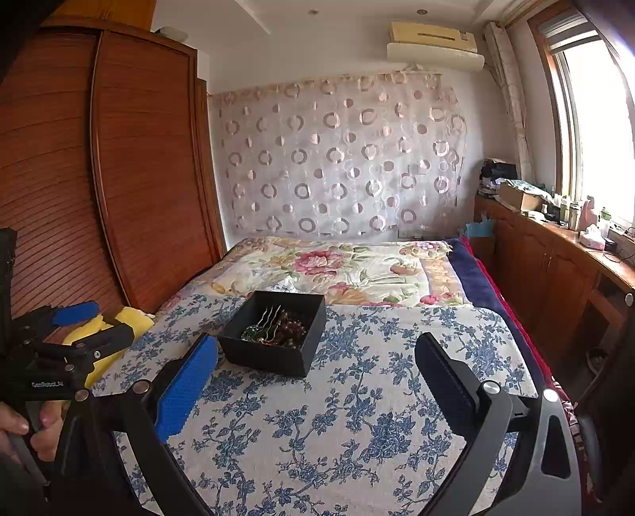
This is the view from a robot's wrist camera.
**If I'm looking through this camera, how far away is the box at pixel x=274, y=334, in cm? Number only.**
37.4

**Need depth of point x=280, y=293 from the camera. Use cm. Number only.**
40.9

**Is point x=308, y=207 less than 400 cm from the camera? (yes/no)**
yes

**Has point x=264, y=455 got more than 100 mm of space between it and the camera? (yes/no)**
yes

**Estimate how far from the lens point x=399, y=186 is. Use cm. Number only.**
198.4

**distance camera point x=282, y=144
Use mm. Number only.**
2007

